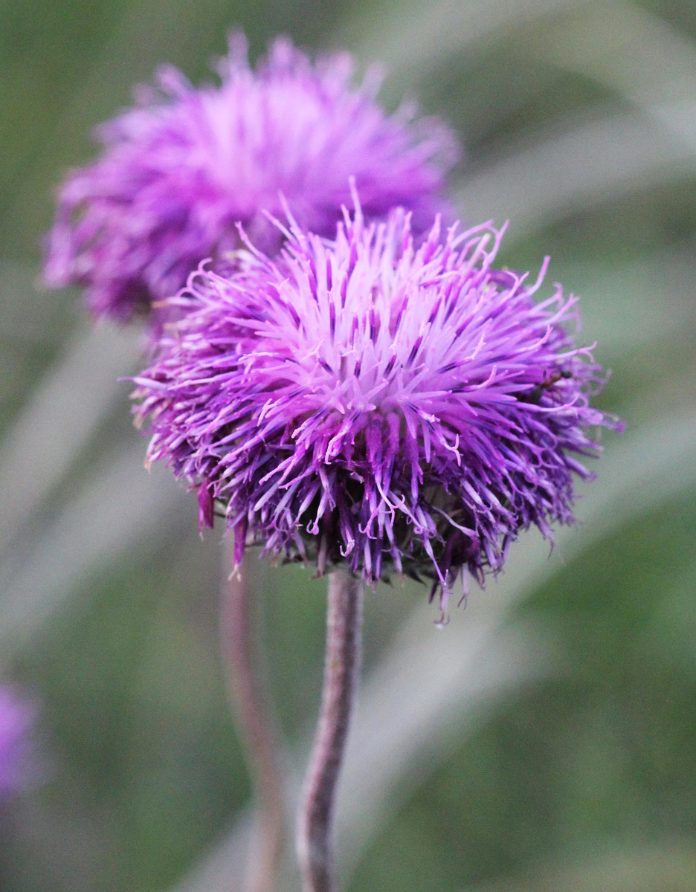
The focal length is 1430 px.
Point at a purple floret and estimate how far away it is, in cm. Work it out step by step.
Pixel: (375, 400)
Edge pixels: (139, 382), (614, 424)
Apparent span = √((614 - 139)² + (424 - 382)²) = 477 px
True span ≈ 4.8 cm
Depth = focal length × true span / apparent span = 1430 × 4.8 / 477 = 14.4 cm
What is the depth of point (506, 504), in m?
0.144
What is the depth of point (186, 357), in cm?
14.9
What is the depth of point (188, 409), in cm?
14.7
